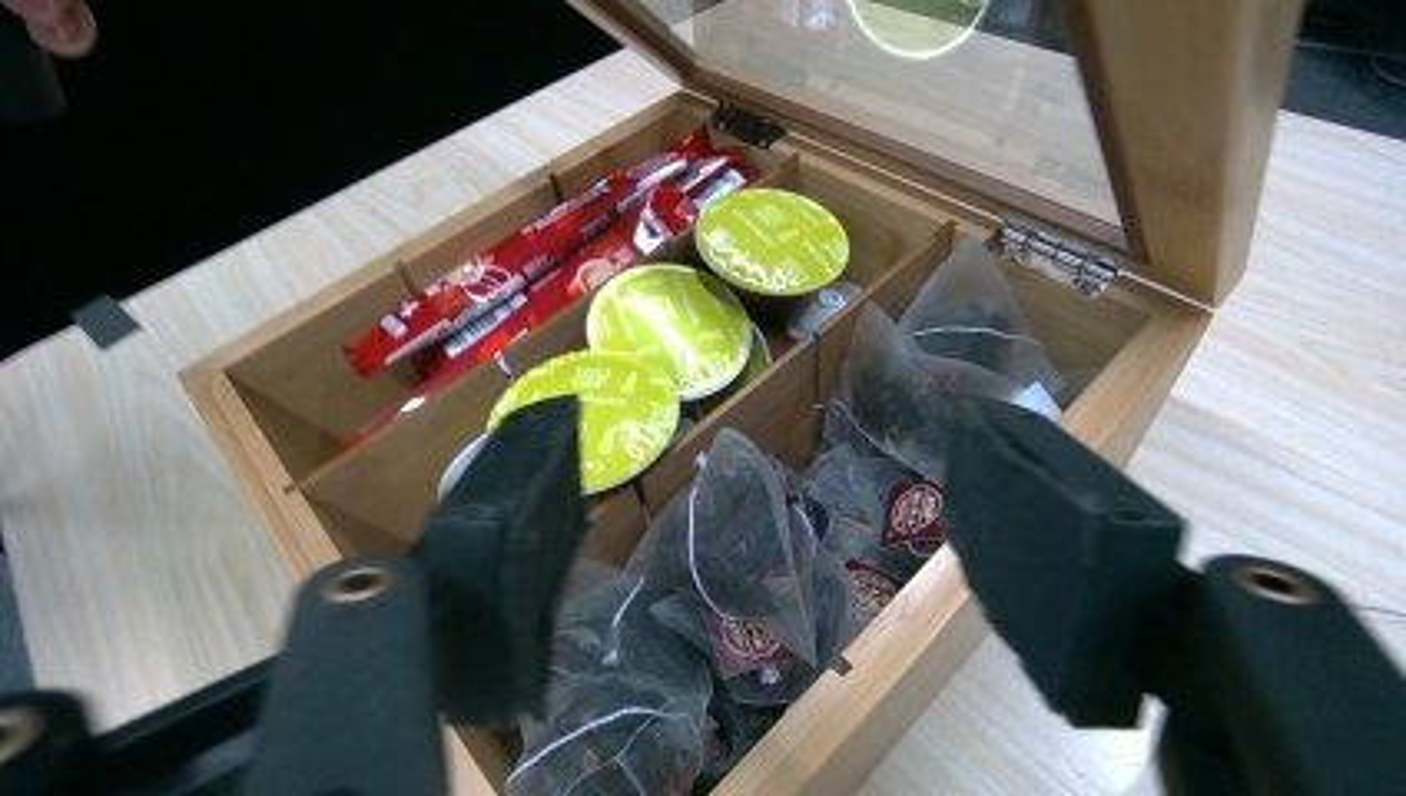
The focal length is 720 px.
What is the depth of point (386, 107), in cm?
87.3
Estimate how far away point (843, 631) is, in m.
0.17
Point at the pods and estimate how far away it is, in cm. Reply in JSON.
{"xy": [664, 326], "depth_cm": 23.0}
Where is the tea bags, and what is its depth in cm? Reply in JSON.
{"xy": [747, 548], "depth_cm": 16.8}
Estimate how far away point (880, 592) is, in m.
0.19
